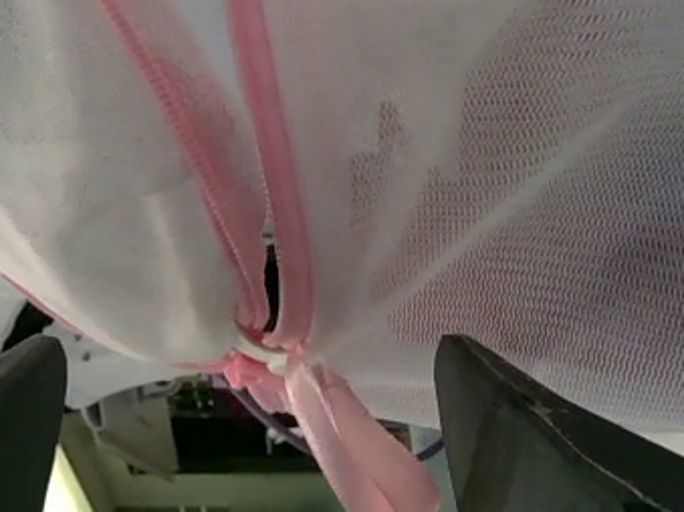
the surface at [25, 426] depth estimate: 119 millimeters
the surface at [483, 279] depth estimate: 160 millimeters
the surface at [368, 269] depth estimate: 155 millimeters
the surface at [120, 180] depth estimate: 131 millimeters
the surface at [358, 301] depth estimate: 157 millimeters
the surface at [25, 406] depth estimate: 119 millimeters
